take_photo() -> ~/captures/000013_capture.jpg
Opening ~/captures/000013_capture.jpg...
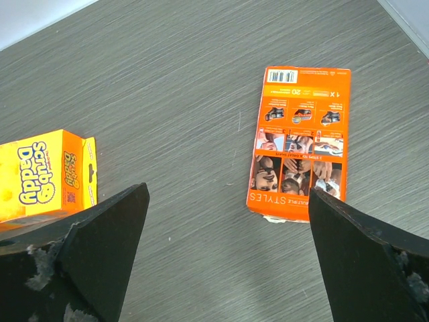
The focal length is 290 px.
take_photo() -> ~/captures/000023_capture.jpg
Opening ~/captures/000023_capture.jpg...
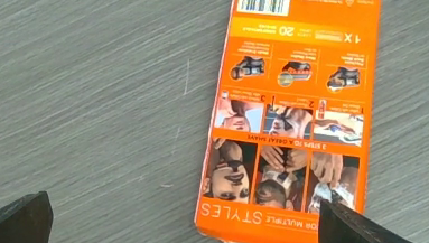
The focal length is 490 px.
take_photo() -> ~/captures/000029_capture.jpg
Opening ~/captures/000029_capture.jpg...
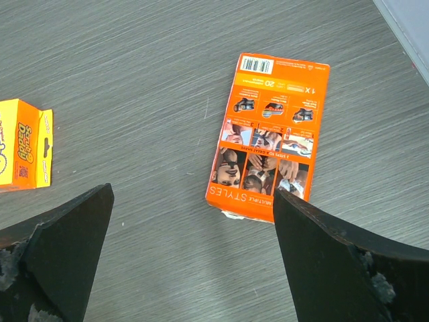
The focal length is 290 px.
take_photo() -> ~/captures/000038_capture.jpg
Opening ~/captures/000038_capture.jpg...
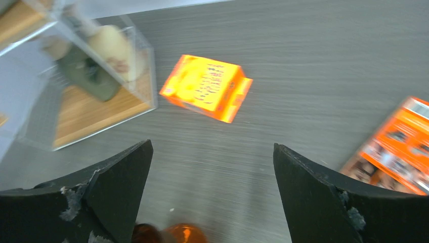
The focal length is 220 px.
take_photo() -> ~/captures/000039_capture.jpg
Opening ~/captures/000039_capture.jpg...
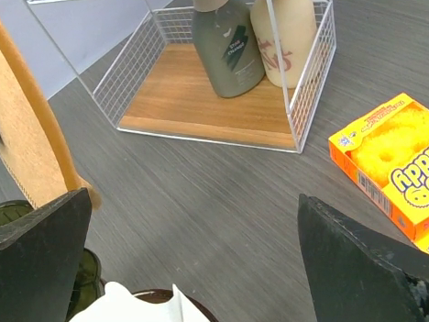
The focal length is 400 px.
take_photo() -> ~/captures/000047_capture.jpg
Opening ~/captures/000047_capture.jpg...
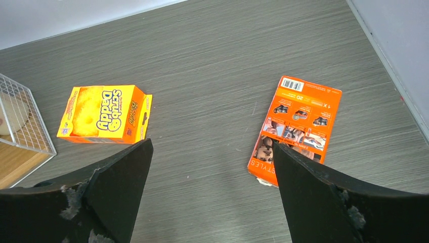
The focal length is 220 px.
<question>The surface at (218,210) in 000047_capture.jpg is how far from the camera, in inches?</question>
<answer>roughly 13.5 inches</answer>
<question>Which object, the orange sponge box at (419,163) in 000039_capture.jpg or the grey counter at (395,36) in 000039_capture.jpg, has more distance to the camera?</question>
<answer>the grey counter</answer>
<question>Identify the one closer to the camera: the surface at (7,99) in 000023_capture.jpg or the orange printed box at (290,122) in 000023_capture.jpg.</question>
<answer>the orange printed box at (290,122) in 000023_capture.jpg</answer>
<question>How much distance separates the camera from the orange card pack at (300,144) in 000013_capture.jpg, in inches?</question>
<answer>roughly 12.5 inches</answer>
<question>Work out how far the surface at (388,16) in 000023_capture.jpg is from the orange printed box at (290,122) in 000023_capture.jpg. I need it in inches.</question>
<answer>roughly 4.7 inches</answer>
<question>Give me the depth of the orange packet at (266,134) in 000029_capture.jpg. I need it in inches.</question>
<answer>roughly 12.3 inches</answer>
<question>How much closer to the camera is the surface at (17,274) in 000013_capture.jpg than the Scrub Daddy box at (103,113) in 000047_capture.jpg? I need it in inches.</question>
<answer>12.9 inches</answer>
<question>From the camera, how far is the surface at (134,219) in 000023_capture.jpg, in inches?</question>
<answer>roughly 12.9 inches</answer>
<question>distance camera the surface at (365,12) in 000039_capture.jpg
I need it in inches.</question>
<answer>roughly 24.2 inches</answer>
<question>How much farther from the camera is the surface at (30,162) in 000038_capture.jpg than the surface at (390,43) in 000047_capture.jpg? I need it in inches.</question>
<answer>7.2 inches</answer>
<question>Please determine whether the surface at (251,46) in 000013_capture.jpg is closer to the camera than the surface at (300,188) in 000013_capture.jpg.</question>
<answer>no</answer>
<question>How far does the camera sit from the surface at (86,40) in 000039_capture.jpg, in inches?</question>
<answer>roughly 30.9 inches</answer>
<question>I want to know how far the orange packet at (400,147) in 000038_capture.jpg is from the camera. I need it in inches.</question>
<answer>roughly 11.3 inches</answer>
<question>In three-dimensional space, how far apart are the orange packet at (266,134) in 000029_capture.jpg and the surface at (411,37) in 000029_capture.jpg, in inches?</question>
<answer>roughly 8.4 inches</answer>
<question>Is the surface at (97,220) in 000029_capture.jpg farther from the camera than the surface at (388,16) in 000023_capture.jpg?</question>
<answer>no</answer>
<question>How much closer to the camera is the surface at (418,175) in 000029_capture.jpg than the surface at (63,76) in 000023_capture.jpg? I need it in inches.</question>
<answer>2.1 inches</answer>
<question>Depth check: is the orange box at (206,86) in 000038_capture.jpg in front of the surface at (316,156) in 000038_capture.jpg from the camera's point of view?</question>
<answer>no</answer>
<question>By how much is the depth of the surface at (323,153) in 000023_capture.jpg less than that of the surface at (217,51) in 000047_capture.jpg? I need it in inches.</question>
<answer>5.7 inches</answer>
